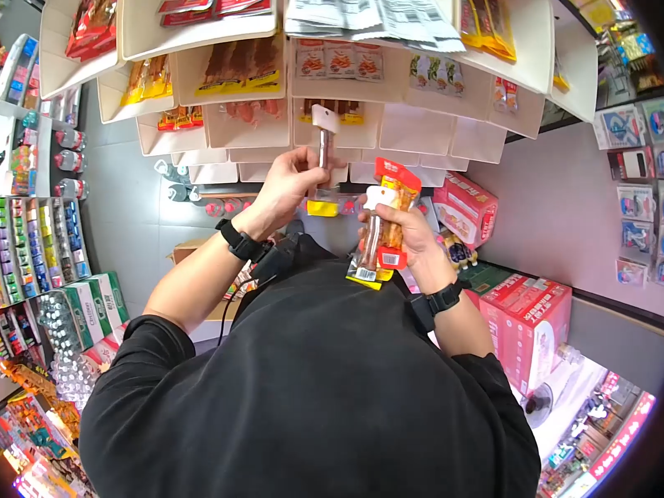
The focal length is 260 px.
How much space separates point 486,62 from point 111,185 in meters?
1.945

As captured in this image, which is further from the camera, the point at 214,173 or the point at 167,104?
the point at 214,173

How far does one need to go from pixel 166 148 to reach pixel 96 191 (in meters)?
1.311

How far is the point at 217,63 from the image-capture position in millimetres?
402

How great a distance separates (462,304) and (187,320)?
443 mm

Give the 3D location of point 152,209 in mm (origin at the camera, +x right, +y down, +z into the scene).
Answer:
(-1061, -219, 1227)

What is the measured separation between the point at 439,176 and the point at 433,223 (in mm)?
332

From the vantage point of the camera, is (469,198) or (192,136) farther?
(469,198)

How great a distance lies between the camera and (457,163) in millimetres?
801

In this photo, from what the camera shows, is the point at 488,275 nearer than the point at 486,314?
No

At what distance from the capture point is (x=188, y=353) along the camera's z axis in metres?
0.260

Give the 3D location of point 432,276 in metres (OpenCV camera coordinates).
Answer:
(0.170, 0.048, 0.403)

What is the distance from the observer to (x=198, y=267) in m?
0.313

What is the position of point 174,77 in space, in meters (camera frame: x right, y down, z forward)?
(-0.291, -0.319, 0.327)

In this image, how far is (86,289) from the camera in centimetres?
92.7

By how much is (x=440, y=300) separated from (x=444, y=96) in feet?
1.491

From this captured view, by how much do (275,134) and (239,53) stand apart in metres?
0.254

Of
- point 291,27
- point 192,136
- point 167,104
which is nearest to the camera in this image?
point 291,27

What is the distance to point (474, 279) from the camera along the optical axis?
1.134m

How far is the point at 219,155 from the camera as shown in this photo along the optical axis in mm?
749

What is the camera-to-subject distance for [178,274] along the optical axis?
30.8 cm

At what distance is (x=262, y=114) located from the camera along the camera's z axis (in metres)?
0.602

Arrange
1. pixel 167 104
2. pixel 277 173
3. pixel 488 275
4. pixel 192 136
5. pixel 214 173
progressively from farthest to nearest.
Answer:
pixel 488 275
pixel 214 173
pixel 192 136
pixel 167 104
pixel 277 173
